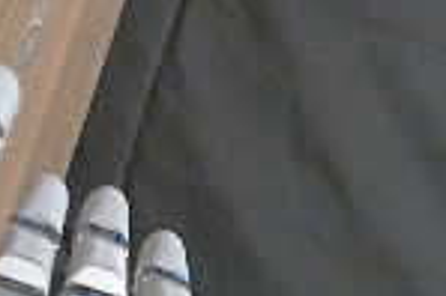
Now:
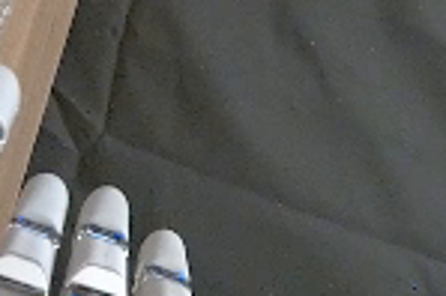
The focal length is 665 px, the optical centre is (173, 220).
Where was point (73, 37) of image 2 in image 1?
[78, 160]
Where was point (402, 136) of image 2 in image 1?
[434, 265]
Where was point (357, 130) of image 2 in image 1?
[385, 258]
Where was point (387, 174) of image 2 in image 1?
out of view
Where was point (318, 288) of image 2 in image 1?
out of view
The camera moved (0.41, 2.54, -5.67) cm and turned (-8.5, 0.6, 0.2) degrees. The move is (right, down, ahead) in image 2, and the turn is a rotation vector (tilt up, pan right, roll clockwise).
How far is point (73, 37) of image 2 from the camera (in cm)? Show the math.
Match in image 1: (78, 160)
Lens distortion: small, but non-square pixels can throw off triangulation
Depth ~ 65.5 cm
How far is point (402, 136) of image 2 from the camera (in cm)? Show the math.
Match in image 1: (434, 265)
Lens distortion: small, but non-square pixels can throw off triangulation
Depth ~ 70.4 cm
